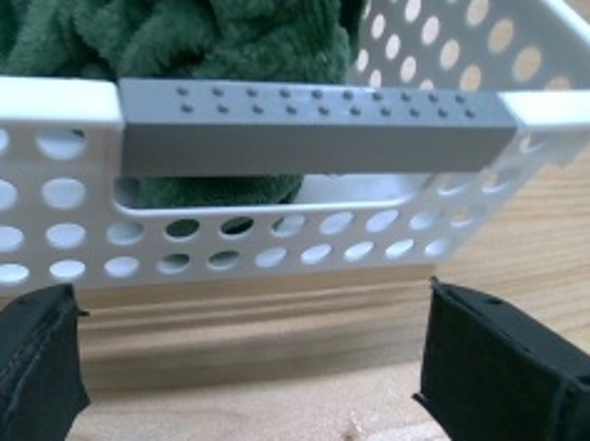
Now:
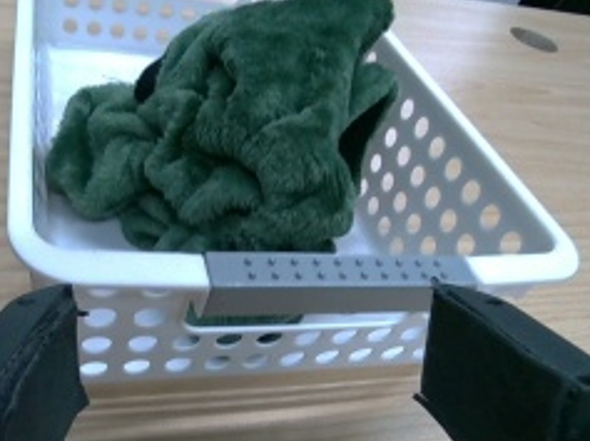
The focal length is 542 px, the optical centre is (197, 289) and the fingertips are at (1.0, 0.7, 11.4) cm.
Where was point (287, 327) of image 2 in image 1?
[258, 209]
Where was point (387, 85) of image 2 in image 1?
out of view
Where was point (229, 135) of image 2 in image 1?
out of view
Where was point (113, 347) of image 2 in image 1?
[27, 242]
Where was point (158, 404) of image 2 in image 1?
[101, 320]
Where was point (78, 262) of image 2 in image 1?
out of view
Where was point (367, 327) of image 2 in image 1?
[365, 209]
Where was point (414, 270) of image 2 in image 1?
[428, 106]
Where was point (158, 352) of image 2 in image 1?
[90, 249]
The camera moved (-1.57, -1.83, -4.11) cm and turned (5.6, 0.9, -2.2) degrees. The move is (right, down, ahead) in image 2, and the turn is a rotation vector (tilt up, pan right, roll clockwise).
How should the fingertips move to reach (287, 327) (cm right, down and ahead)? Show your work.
Match in image 1: (258, 209)
Lens distortion: small
Corrected for the turn = (258, 209) rotated by (-5.6, -0.9, 2.2) degrees = (251, 265)
Disparity in y = 265 − 327 = -62 px
Pixels from centre = 265 − 289 = -24 px
Depth = (focal length × move down − pixels from centre × move ahead) ÷ disparity = (542 × (-1.83) − (-24) × (-4.11)) ÷ (-62) = (-991.86 − 98.64) ÷ (-62) = -1090.5 ÷ (-62) = 17.6 cm
Right of the camera = (x − centre x) × depth ÷ focal length = (287 − 197) × 17.6 ÷ 542 = 2.9 cm
Down from the camera = (y − centre y) × depth ÷ focal length = (327 − 289) × 17.6 ÷ 542 = 1.2 cm
Offset = (right, down, depth) − fingertips = (2.9, 1.2, 17.6) − (1.0, 0.7, 11.4) = (1.9, 0.5, 6.2) cm
Between the fingers? no
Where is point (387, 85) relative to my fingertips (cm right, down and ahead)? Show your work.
Match in image 1: out of view, so can't triangulate
Estimated depth ≈ 20.1 cm
Right of the camera = (x − centre x) × depth ÷ focal length = (387 − 197) × 20.1 ÷ 542 = 7.0 cm
Down from the camera = (y − centre y) × depth ÷ focal length = (85 − 289) × 20.1 ÷ 542 = -7.6 cm
Offset = (right, down, depth) − fingertips = (7.0, -7.6, 20.1) − (1.0, 0.7, 11.4) = (6.0, -8.3, 8.7) cm
Between the fingers? no
